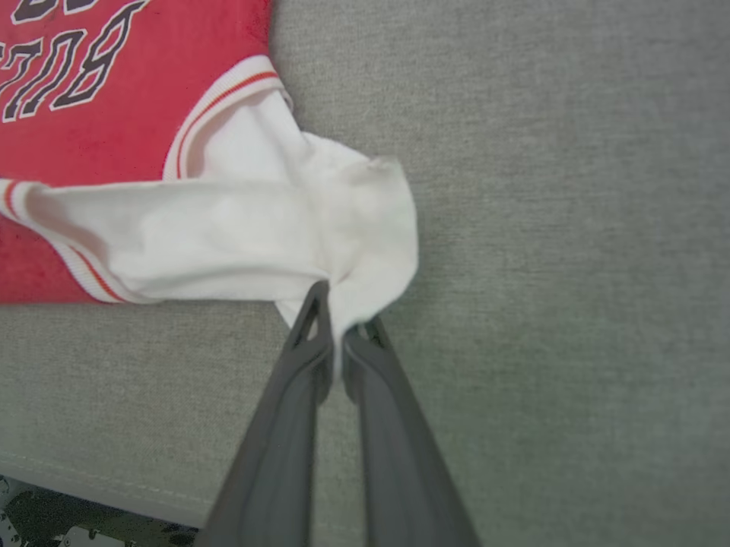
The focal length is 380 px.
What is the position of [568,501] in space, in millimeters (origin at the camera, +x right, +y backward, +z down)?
(60, -113, 67)

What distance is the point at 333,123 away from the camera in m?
0.14

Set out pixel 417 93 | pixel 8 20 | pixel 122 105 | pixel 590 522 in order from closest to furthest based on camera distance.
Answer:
1. pixel 590 522
2. pixel 417 93
3. pixel 122 105
4. pixel 8 20

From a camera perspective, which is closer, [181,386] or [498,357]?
[498,357]

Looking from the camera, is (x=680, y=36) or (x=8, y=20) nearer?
(x=680, y=36)

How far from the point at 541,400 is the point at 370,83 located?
0.401ft

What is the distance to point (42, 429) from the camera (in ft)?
0.51

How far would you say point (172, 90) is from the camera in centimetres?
14.9

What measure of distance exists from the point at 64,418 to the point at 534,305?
7.92 inches

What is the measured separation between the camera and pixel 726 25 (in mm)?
121

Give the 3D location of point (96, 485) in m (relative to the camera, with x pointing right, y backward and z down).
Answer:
(-0.116, -0.147, 0.092)

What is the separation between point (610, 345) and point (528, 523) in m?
0.06

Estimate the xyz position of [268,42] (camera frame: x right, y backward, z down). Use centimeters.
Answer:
(-4.0, -14.9, -9.7)

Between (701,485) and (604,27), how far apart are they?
0.14 m

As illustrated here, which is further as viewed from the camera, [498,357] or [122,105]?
[122,105]

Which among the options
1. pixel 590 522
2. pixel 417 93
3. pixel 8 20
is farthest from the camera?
pixel 8 20

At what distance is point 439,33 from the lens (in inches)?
5.33

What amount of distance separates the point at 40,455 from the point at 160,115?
166 mm

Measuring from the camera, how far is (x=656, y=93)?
0.395 ft

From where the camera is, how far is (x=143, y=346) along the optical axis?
0.490 feet

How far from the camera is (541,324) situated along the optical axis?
11.8 centimetres

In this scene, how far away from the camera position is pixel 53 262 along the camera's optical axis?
0.494 ft

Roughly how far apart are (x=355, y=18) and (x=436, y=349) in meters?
0.13
